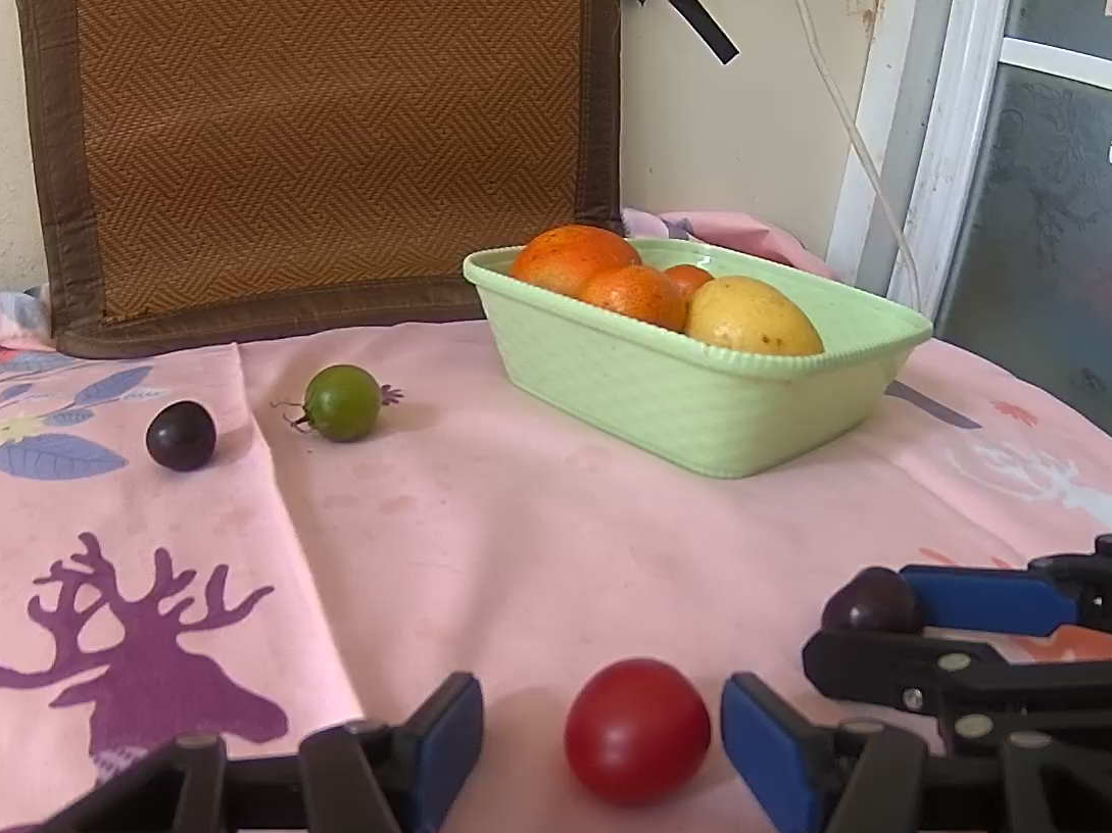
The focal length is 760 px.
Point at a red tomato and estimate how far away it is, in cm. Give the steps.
Position in the image: (637, 727)
Edges: (584, 785), (688, 681)
Size in the image = √((688 − 584)² + (785 − 681)²) = 147 px
True size ≈ 3.0 cm
Depth = focal length × true size / size in the image = 760 × 3.0 / 147 = 15.5 cm
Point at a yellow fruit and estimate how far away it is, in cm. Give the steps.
Position in the image: (728, 311)
Edges: (688, 305), (811, 324)
Size in the image = √((811 − 688)² + (324 − 305)²) = 124 px
True size ≈ 4.8 cm
Depth = focal length × true size / size in the image = 760 × 4.8 / 124 = 29.4 cm
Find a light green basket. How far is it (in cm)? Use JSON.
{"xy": [711, 408], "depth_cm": 25.8}
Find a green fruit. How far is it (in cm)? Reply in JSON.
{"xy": [342, 395], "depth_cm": 26.1}
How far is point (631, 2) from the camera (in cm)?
46.1
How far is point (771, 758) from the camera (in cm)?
11.8
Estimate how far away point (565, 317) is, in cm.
27.4
